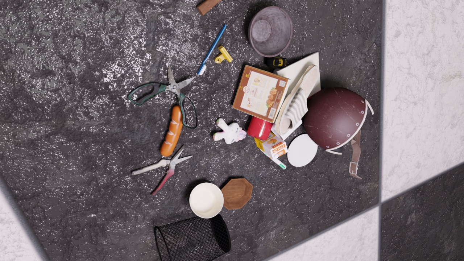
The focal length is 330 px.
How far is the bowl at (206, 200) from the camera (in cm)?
111.6
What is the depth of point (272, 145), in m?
1.107
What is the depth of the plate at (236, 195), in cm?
119.8
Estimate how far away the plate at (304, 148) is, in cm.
126.4
